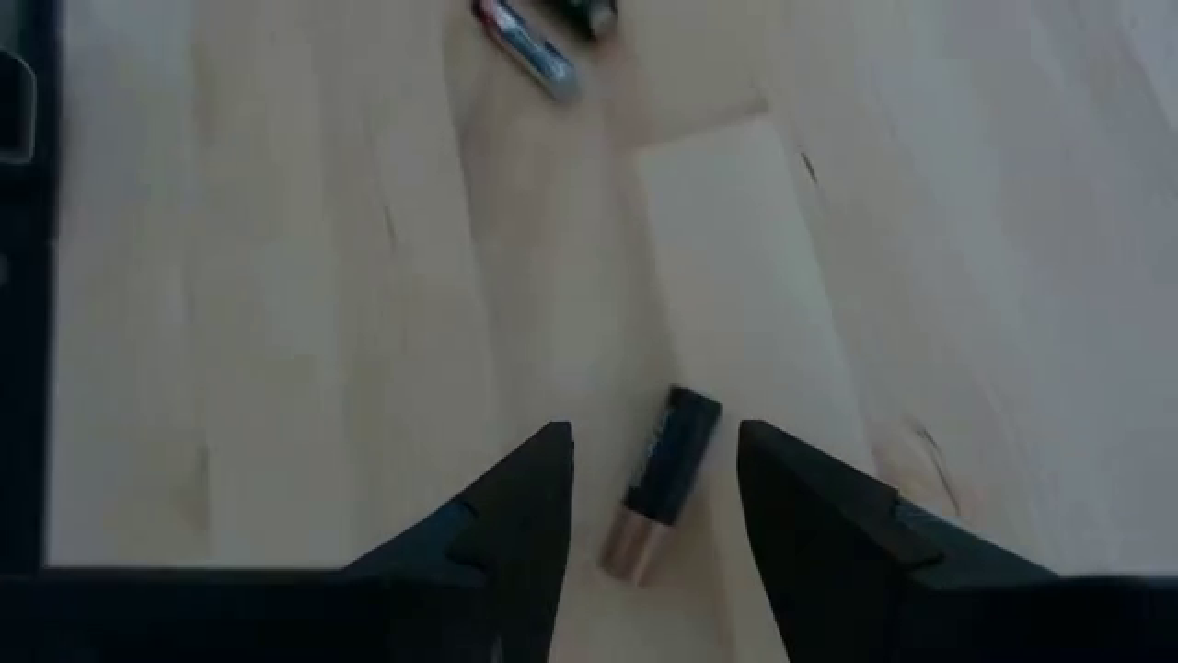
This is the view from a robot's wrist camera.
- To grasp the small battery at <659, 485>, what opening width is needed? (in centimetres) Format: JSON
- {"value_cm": 1.4}
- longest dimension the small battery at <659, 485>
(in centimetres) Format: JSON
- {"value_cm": 4.9}
